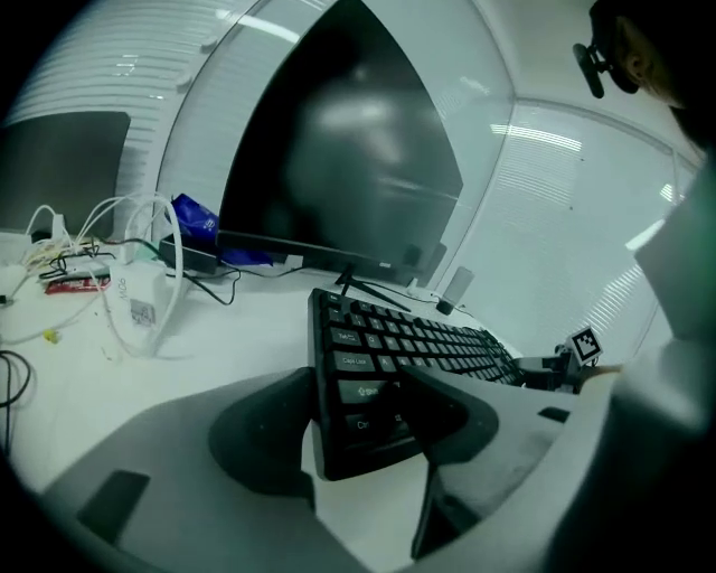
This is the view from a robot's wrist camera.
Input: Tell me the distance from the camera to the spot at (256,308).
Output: The camera is separated from the spot at (256,308) by 24.0 centimetres.
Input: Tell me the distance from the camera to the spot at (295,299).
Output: The range from the camera to the spot at (295,299) is 30.9 centimetres.
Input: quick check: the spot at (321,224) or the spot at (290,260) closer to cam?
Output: Of the spot at (321,224) and the spot at (290,260), the one in front from the camera's view is the spot at (321,224).
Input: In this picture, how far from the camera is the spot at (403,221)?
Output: The estimated depth of the spot at (403,221) from the camera is 34.3 centimetres.
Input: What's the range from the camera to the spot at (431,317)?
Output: The estimated depth of the spot at (431,317) from the camera is 54.5 centimetres.
